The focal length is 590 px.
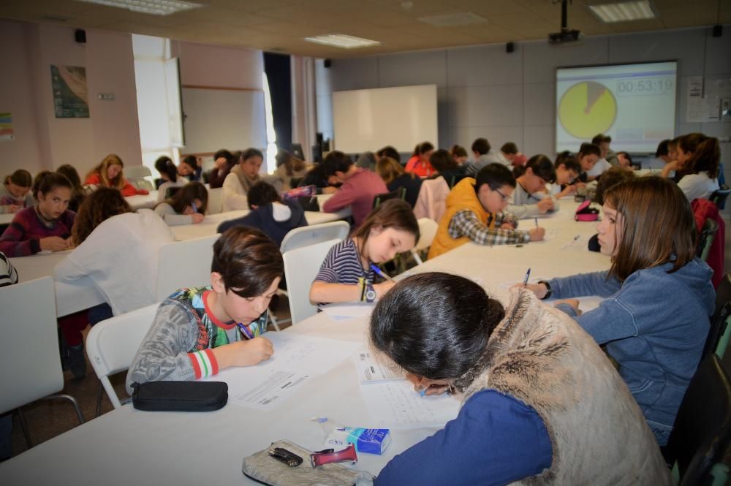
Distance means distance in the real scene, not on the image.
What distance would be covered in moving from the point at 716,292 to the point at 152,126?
885 centimetres

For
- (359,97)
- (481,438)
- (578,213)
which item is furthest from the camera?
(359,97)

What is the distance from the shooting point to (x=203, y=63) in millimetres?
9703

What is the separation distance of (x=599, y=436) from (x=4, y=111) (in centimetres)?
841

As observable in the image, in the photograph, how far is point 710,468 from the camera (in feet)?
3.21

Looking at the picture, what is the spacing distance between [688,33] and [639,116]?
1378 millimetres

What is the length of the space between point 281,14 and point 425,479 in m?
6.93

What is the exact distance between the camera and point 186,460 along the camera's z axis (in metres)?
1.27

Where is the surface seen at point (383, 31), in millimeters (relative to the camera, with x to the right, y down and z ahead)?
(260, -3078, 8500)

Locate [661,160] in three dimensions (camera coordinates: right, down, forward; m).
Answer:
(4.62, -1.29, 9.12)

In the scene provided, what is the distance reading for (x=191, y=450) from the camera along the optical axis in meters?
1.31

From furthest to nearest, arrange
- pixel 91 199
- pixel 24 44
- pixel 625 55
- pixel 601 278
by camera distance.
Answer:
pixel 625 55 > pixel 24 44 > pixel 91 199 > pixel 601 278

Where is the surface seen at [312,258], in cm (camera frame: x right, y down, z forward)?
(-25, 7, 276)

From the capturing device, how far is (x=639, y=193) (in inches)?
70.7

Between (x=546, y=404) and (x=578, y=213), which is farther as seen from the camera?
(x=578, y=213)

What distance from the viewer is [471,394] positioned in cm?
99

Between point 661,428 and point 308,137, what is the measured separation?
1107 centimetres

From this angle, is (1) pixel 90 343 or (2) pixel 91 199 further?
(2) pixel 91 199

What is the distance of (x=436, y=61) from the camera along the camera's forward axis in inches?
433

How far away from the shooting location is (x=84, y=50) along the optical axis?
8.06 metres

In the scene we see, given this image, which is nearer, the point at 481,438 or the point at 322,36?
the point at 481,438

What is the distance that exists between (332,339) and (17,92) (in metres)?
7.44

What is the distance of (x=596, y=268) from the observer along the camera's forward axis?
2.95 metres
